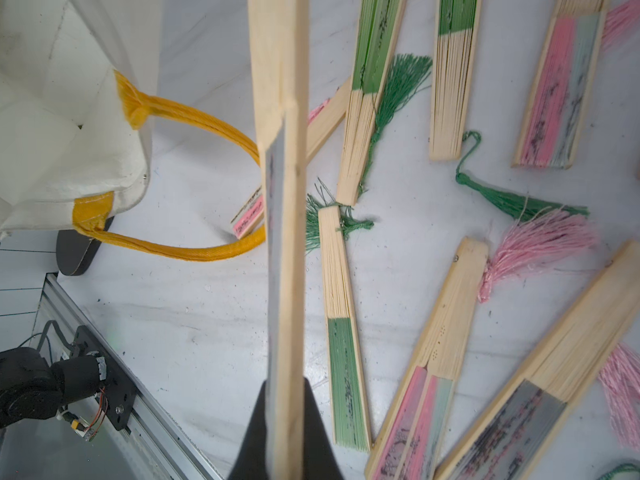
Prompt: What's the depth of the spot at (331, 332) in this frame in cm? Digits only.
Response: 27.4

Prompt: Range to the spot at (434, 314) in cm? Digits only.
Response: 23.6

Prompt: The spot at (460, 390) is how far from the camera in cm? Digits only.
Response: 22.7

Prompt: How far is the spot at (526, 95) from me, looking through this camera in cm? Digits only.
Response: 23.3

Prompt: Depth reading at the spot at (237, 404) in cm? Digits only.
Response: 30.8

Prompt: The spot at (479, 93) is how far from the spot at (237, 404) in cm? Digits only.
Response: 38.2

Prompt: What's the camera's distance to the spot at (358, 444) in cm? Digits only.
Response: 25.0

Prompt: At what distance from the camera does the spot at (479, 93) appear in cm? Digits only.
Response: 24.7

